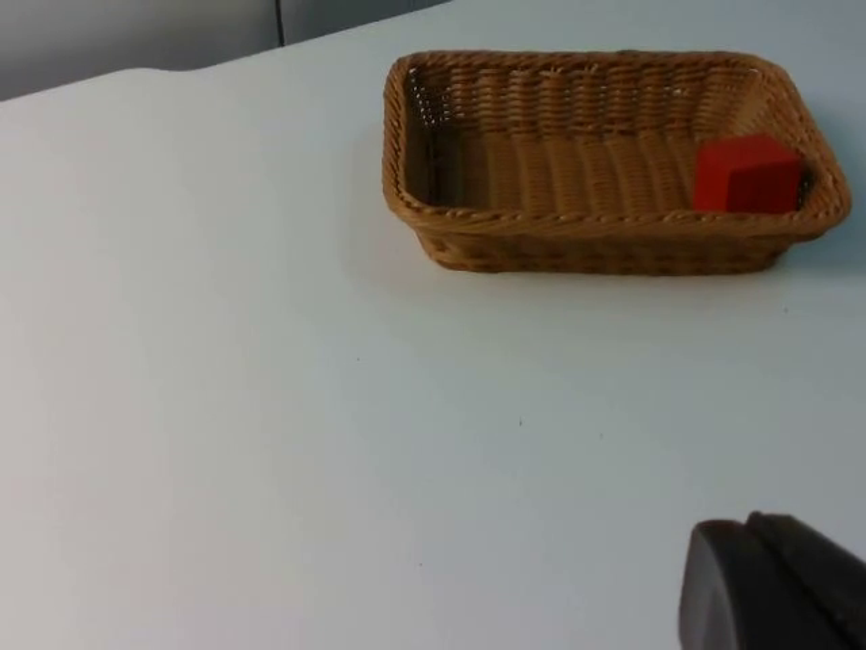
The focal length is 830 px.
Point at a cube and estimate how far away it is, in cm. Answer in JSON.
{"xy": [747, 175], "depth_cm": 53.9}
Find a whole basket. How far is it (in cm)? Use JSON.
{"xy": [596, 221], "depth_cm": 51.5}
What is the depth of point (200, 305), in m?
0.542
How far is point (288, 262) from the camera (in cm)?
57.2
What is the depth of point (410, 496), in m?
0.451
